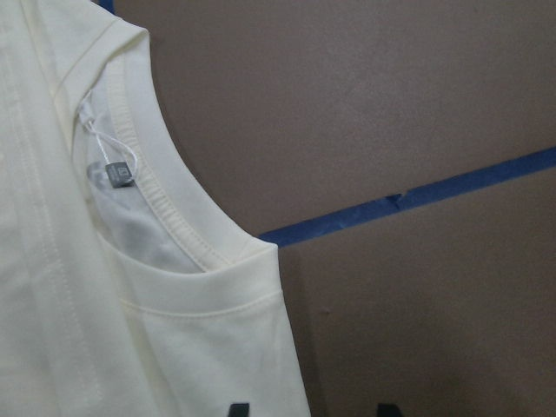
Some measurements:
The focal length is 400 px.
Along the camera's viewing axis, point (x=19, y=21) is 10.5 in out.
Of point (x=143, y=327) and point (x=103, y=51), the one with the larger depth is point (x=103, y=51).
The depth of point (x=475, y=33) is 9.0 in.
Point (x=19, y=21) and point (x=105, y=161) sit about 5.1 in from each other.
